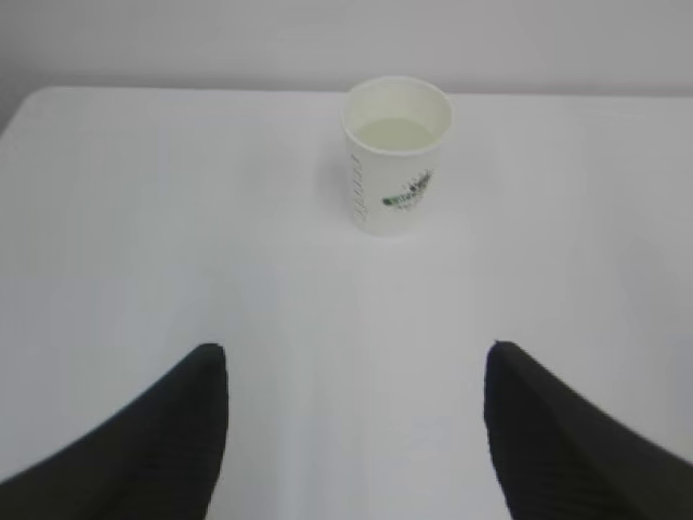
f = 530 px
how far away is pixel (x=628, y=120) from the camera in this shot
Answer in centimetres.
57.7 centimetres.
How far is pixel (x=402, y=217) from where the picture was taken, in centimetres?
44.4 centimetres.
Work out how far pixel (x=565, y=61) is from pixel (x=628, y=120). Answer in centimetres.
9.4 centimetres.
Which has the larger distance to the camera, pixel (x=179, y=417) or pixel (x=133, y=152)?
Pixel (x=133, y=152).
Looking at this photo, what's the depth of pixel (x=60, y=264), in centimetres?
44.9 centimetres.
